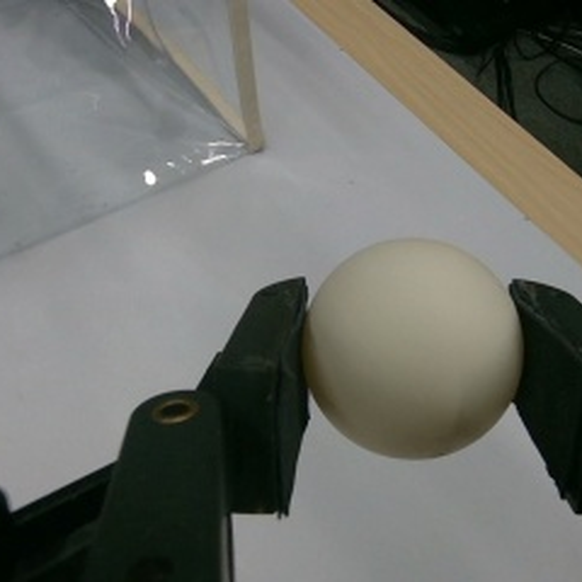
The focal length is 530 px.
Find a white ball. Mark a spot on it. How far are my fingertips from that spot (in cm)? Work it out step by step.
Where the fingertips would meet: at (407, 321), depth ≈ 11.2 cm
White ball: at (413, 335), depth ≈ 8.0 cm
Forward = object depth - fingertip depth = 8.0 - 11.2 = -3.2 cm
Right of the fingertips ≈ -0.2 cm
Down from the fingertips ≈ 0.0 cm
Total distance = √(forward² + right² + down²) = √((-3.2)² + (-0.2)² + 0.0²) = 3.2 cm
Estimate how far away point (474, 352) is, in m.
0.081
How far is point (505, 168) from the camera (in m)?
0.400
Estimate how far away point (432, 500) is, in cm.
24.2
